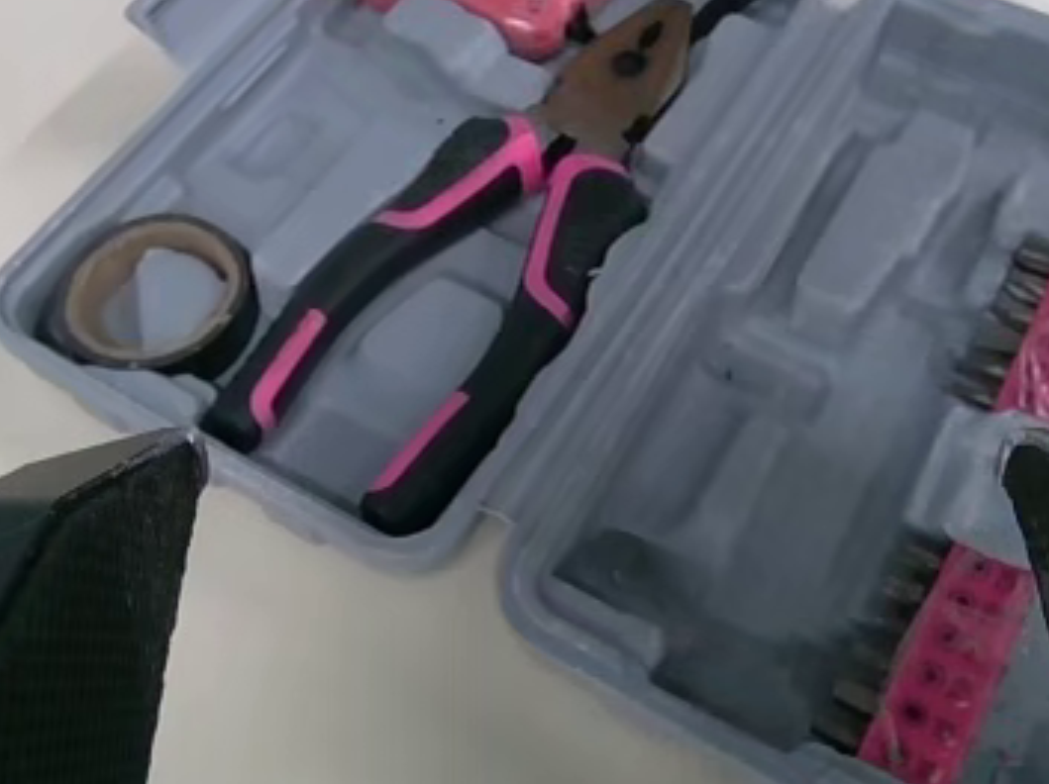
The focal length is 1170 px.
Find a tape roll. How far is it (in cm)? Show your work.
Location: (105, 268)
Endpoints: (59, 282), (257, 303)
Size in pixels = sqrt((257 - 59)**2 + (303 - 282)**2) = 199 px
True size ~ 4.5 cm
Distance from the camera = focal length * true size / size in pixels = 1170 * 4.5 / 199 = 26.5 cm
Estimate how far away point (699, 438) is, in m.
0.236
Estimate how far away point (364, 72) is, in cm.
29.2
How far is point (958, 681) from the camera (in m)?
0.203
